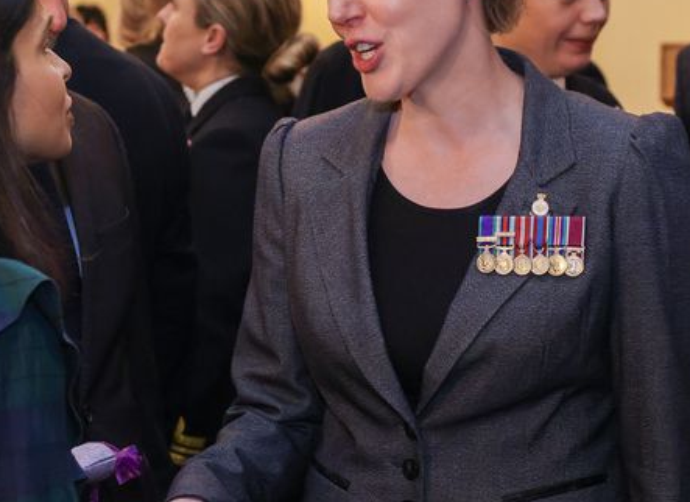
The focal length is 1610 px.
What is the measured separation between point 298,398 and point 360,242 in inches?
9.9

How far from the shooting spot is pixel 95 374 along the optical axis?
2.51m

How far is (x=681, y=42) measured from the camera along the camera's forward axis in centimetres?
830

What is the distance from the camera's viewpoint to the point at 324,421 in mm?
2248

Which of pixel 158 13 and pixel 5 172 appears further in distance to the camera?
pixel 158 13

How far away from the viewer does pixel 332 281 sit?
85.5 inches

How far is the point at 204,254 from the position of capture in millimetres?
3703

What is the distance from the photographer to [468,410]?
2.06 metres

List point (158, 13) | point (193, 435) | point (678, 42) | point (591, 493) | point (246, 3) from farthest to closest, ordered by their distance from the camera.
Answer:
point (678, 42)
point (158, 13)
point (246, 3)
point (193, 435)
point (591, 493)

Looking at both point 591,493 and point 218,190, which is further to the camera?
point 218,190

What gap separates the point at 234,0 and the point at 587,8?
1.02m

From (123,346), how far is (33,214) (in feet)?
2.65

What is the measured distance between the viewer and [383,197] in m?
2.23

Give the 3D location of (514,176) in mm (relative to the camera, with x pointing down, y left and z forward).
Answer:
(-97, -223, 2133)

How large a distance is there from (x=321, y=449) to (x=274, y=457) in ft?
0.22

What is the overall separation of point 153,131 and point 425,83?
1.01 m

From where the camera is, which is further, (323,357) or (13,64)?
(323,357)

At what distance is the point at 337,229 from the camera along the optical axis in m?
2.20

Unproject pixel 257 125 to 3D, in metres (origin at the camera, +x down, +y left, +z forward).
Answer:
(-0.31, 0.22, 3.97)

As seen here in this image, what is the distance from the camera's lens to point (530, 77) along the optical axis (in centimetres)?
224

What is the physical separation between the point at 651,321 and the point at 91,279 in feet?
2.98

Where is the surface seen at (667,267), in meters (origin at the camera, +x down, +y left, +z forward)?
(0.02, -0.41, 2.06)

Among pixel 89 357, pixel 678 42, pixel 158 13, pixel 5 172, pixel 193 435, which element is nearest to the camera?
pixel 5 172
